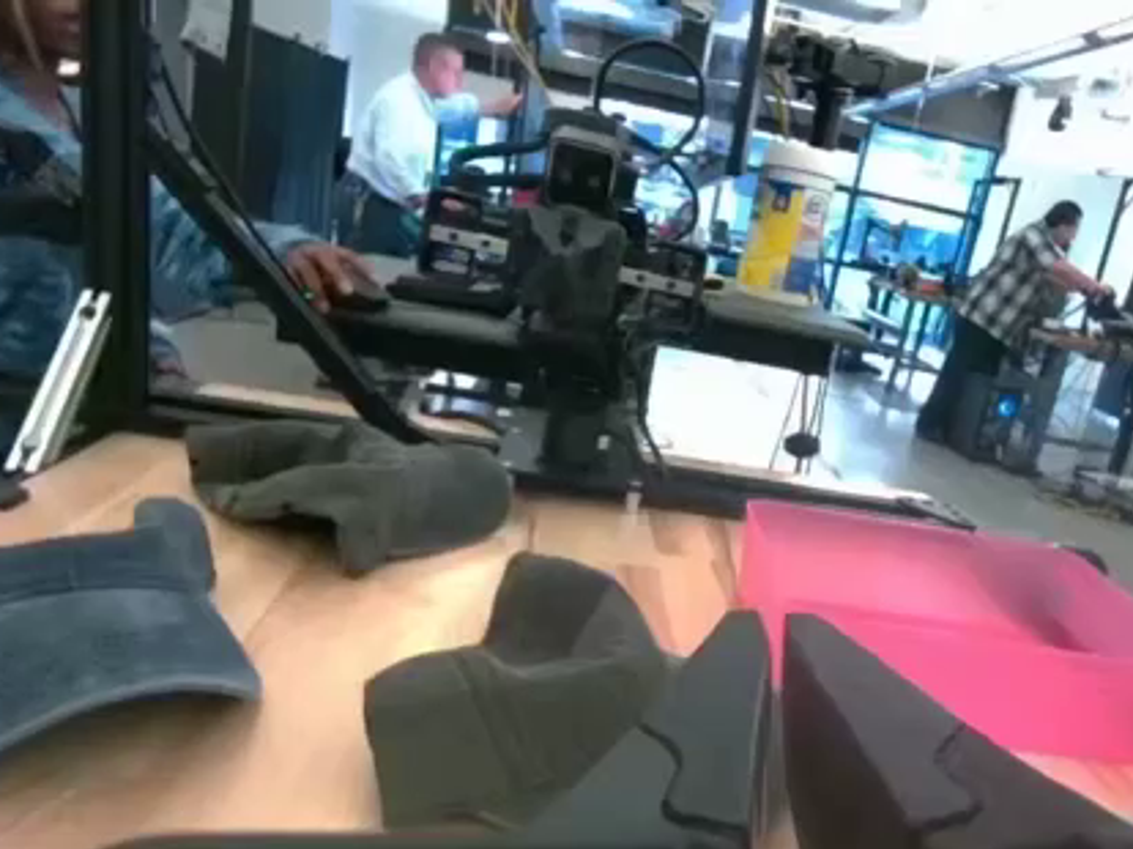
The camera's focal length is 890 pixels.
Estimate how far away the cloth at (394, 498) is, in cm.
58.0
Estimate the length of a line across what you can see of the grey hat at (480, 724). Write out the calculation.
True span ≈ 14.6 cm
Edges: (384, 807), (630, 598)
Span in the image = √((630 − 384)² + (807 − 598)²) = 323 px
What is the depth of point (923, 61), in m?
4.920
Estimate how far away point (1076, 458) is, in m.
5.113
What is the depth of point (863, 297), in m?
5.107
